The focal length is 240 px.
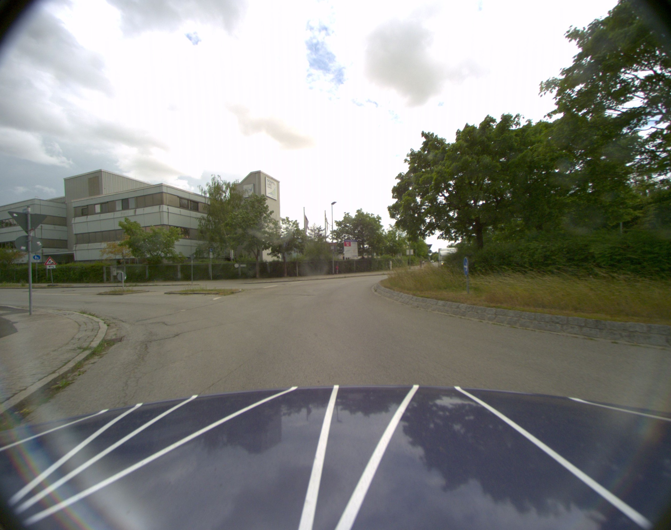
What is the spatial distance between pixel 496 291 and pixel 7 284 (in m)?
42.5

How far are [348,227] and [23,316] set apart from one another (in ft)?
92.4

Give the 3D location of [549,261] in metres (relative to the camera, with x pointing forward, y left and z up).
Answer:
(7.73, -6.98, 0.19)

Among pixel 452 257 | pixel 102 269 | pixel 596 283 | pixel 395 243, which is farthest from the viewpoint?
pixel 395 243

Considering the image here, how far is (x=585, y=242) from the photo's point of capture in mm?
7358

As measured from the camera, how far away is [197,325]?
6734mm

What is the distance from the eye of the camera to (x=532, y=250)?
27.1ft

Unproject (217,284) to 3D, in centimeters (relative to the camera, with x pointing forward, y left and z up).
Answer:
(2115, 1069, -153)

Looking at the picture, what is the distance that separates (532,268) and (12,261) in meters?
51.5

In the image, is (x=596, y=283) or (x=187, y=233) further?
(x=187, y=233)

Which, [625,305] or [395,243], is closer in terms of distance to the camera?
[625,305]

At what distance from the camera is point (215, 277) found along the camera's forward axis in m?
24.5

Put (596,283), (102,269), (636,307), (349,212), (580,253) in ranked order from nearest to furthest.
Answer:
(636,307) → (596,283) → (580,253) → (102,269) → (349,212)

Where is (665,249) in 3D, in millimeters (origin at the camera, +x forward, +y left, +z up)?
(5812, -8104, 439)

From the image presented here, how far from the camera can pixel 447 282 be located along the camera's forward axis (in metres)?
9.05

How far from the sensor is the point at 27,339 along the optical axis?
557 centimetres

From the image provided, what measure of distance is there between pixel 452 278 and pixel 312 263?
18923 mm

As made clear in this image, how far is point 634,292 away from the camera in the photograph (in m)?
4.81

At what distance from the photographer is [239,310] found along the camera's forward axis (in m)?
8.82

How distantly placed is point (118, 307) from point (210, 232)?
24.3 metres

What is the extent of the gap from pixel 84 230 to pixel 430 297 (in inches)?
2105

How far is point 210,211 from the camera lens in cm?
3396

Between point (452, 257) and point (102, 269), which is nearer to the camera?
point (452, 257)
